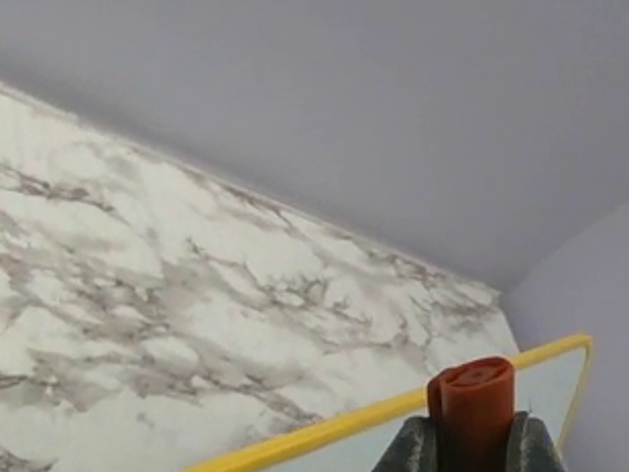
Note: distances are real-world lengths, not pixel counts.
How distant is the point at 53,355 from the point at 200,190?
0.794 feet

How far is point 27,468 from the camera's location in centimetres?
50.0

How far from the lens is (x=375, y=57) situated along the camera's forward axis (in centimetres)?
74.5

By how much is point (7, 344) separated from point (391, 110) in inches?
15.31

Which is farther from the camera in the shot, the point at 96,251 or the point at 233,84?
the point at 233,84

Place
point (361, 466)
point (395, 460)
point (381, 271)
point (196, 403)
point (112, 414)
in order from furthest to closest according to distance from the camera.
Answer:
point (381, 271), point (196, 403), point (112, 414), point (361, 466), point (395, 460)

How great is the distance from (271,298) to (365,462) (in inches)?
17.19

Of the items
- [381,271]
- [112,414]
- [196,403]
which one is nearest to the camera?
[112,414]

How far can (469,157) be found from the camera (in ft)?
2.86

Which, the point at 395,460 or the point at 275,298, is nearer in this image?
the point at 395,460

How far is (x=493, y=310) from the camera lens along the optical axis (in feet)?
3.36

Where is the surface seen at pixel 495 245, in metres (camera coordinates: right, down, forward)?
(0.208, 0.010, 1.004)

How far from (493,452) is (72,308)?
49.0 centimetres

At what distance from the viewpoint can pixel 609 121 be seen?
2.861ft

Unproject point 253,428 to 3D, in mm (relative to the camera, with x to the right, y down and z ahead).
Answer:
(-41, 135, 633)

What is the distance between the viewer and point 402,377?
2.626 feet

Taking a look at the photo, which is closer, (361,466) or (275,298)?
(361,466)

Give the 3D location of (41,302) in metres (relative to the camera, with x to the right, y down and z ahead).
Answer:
(-0.160, 0.042, 0.581)

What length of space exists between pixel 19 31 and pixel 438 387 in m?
0.59

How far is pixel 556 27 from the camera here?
75.7 centimetres

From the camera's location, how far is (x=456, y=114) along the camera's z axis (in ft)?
2.69

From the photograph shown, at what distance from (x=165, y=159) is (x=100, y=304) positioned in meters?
0.18

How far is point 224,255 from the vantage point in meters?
0.74
